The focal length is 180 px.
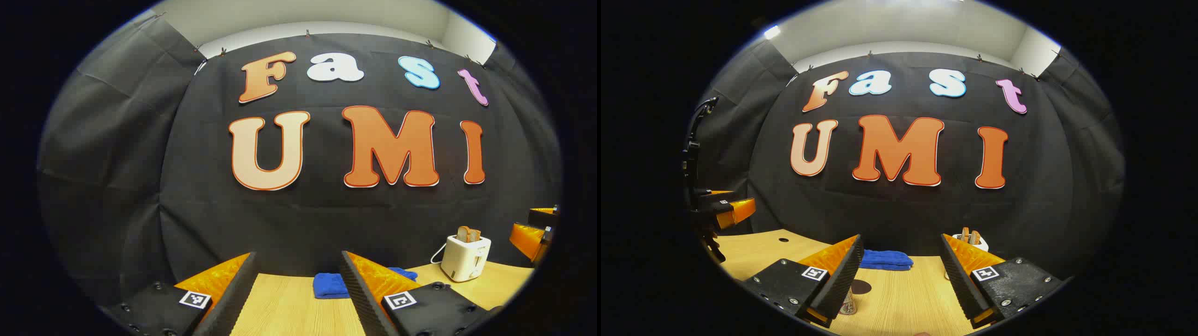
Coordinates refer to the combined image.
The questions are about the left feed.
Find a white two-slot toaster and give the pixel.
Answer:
[465,256]

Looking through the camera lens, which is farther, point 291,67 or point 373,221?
point 291,67

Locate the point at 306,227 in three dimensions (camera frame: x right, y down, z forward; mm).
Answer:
(27, 232, 585)

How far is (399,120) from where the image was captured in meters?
0.55

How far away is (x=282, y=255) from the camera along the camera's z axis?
1.936 ft

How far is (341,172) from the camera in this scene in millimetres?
575

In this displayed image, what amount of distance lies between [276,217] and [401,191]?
0.44 m

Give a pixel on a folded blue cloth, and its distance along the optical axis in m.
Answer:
[331,285], 0.458 m

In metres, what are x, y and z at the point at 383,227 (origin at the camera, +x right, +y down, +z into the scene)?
(0.290, 0.224, 0.531)

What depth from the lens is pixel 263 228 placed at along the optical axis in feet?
1.99

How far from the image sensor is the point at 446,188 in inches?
19.32

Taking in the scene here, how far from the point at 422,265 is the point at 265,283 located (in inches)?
24.85

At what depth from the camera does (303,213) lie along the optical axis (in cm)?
58.9

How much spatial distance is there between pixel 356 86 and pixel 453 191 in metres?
0.58

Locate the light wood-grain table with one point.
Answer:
[279,320]

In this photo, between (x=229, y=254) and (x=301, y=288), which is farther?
(x=229, y=254)

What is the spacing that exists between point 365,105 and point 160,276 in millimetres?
1146

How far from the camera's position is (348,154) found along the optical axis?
0.58 metres

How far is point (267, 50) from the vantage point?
72.8cm
